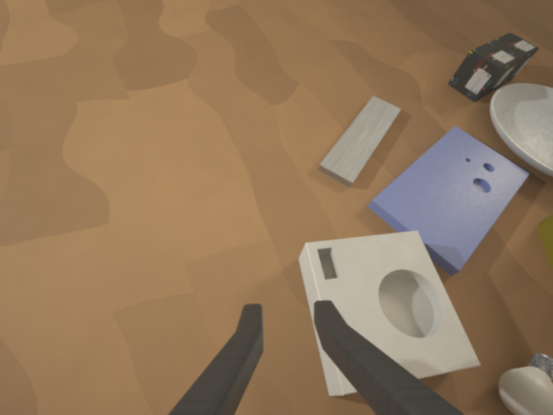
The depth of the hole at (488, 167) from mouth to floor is 4 mm.
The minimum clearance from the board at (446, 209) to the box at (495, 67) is 74 mm.
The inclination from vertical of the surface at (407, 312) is 90°.
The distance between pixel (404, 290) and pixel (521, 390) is 75 mm.
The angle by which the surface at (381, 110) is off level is 0°.
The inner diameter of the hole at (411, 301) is 40 mm.
